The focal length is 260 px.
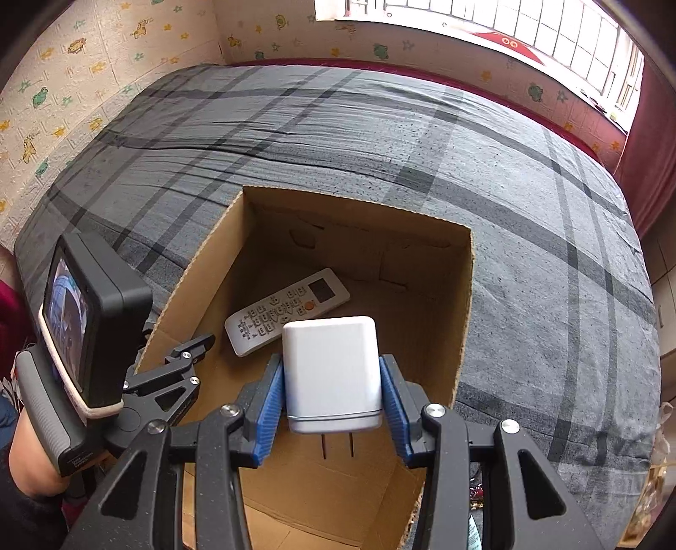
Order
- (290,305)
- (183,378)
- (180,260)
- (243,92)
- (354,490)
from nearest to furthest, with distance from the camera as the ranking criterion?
(183,378)
(354,490)
(290,305)
(180,260)
(243,92)

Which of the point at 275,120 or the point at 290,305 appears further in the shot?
the point at 275,120

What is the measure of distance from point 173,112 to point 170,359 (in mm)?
896

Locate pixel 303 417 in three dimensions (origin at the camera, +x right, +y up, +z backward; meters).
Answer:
(-0.012, -0.050, -0.096)

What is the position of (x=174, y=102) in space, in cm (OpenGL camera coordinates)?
(-58.7, 70.5, -62.6)

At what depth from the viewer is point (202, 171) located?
41.7 cm

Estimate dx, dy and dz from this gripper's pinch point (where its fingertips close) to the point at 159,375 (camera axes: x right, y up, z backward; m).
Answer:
(-0.123, -0.020, -0.016)

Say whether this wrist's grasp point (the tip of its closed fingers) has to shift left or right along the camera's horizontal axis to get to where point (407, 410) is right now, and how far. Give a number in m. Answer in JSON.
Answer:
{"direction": "right", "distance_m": 0.023}

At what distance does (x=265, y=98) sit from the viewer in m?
0.55

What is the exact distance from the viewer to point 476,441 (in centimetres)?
6.4

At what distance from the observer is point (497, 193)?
0.36 metres

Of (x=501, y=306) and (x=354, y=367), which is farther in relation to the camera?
(x=501, y=306)

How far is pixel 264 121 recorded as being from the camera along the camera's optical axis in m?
0.49

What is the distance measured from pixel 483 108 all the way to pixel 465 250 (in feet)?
2.09

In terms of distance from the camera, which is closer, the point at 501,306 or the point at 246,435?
the point at 246,435

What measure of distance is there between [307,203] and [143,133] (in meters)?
0.82

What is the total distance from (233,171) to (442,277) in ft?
1.29

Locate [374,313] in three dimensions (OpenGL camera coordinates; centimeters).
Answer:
(4.4, -2.1, -27.5)

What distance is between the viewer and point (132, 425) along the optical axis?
10.2cm

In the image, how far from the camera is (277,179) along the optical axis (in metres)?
0.39

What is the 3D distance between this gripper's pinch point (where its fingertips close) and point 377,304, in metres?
0.16

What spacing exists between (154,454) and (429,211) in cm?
37.7

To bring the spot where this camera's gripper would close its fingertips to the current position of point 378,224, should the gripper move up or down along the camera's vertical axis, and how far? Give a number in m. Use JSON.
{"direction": "up", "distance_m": 0.096}

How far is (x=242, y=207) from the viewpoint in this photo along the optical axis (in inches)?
9.11

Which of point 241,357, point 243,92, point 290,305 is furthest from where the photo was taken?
point 243,92

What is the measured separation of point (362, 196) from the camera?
355 millimetres

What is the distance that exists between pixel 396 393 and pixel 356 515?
196 millimetres
